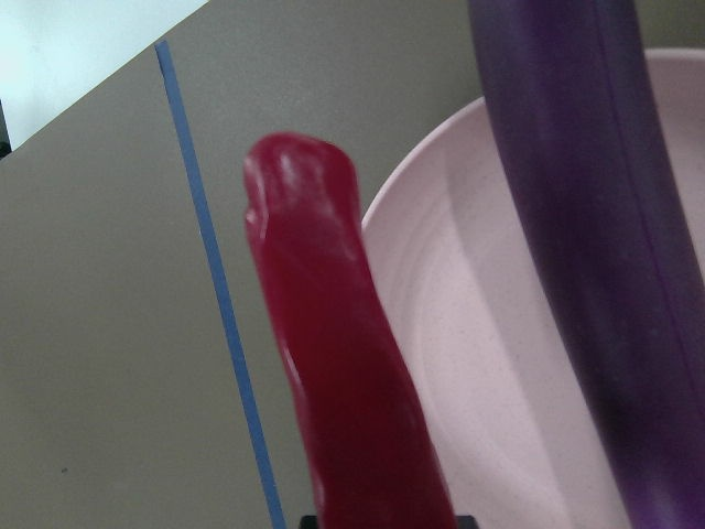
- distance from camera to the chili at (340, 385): 141mm.
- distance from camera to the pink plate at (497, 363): 205mm.
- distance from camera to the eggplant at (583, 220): 135mm.
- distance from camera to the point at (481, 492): 209mm.
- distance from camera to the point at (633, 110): 128mm.
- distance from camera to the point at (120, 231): 337mm.
